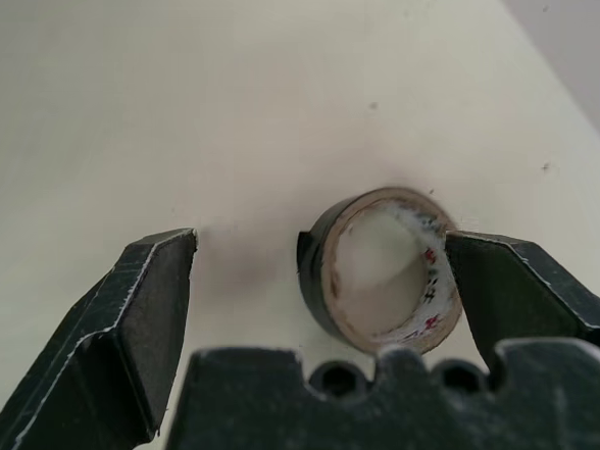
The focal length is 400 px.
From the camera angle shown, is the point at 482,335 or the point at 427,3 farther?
the point at 427,3

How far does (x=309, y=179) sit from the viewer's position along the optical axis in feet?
0.399

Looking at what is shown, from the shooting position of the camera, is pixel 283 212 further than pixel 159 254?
Yes

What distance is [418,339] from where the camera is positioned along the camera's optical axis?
0.365 feet

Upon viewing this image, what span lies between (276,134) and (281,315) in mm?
52

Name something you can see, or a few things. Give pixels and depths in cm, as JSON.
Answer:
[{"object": "black tape roll", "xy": [381, 284], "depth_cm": 12.3}]

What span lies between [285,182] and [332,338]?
0.049 m

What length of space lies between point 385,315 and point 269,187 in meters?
0.051

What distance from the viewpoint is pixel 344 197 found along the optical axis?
0.408 ft

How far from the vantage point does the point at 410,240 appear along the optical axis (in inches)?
4.89

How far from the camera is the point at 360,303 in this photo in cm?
12.2

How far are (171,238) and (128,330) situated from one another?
0.095ft

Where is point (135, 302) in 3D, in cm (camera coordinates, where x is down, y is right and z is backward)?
(1.2, -2.6, -6.4)

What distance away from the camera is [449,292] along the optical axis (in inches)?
4.51

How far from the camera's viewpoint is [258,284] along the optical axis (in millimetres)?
114

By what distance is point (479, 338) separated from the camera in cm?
9.3

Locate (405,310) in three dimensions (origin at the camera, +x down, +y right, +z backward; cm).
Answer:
(2.6, 3.2, -12.2)

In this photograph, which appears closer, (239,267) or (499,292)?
(499,292)
